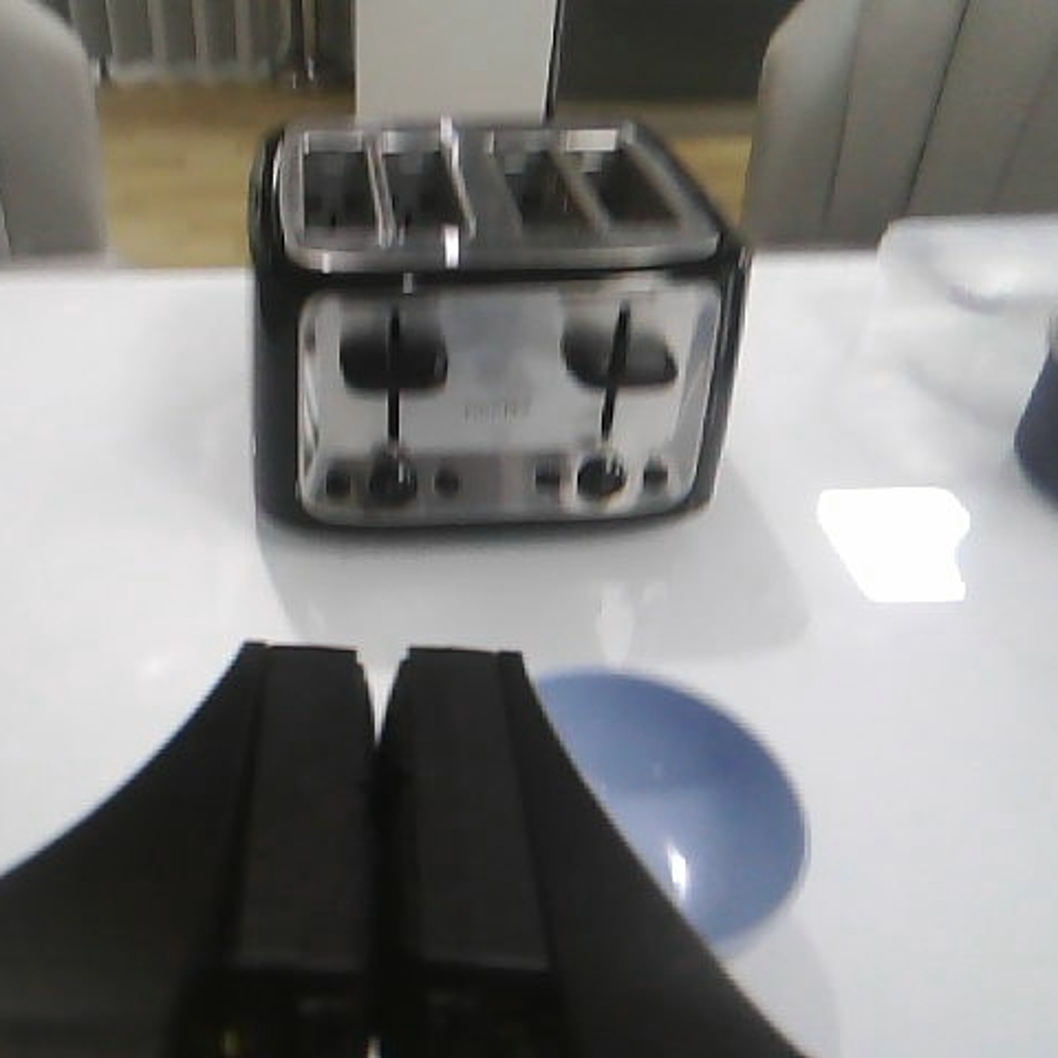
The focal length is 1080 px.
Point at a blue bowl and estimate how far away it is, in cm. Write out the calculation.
Location: (686, 783)
Edges: (603, 670), (779, 904)
Size in pixels = sqrt((779 - 603)^2 + (904 - 670)^2) = 293 px
Actual size: about 11.3 cm
Distance = focal length * actual size / size in pixels = 1080 * 11.3 / 293 = 41.7 cm
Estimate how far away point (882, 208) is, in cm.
166.4
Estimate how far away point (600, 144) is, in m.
0.658
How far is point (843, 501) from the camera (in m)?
0.657
